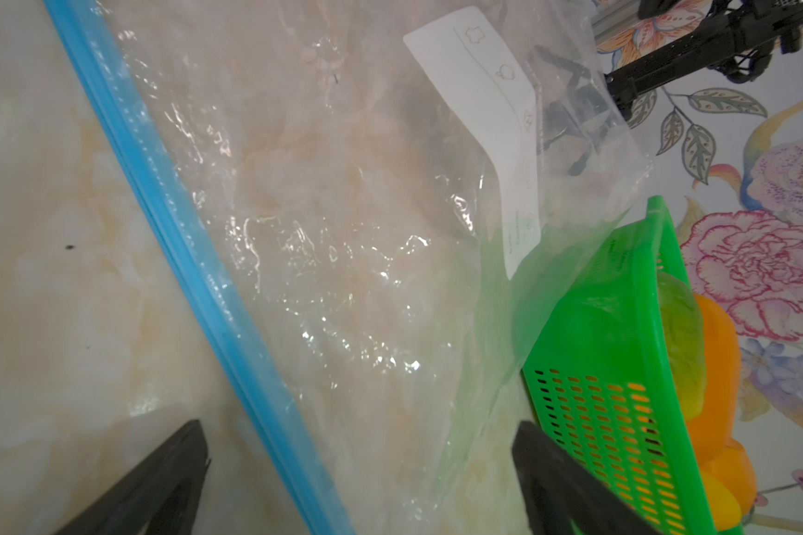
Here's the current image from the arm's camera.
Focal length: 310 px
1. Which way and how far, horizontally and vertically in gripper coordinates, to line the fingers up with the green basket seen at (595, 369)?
Right 156 millimeters / down 65 millimeters
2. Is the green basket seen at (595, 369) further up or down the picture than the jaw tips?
Up
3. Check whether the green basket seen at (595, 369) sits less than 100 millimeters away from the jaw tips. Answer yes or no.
No
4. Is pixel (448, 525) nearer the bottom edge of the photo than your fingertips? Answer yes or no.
Yes
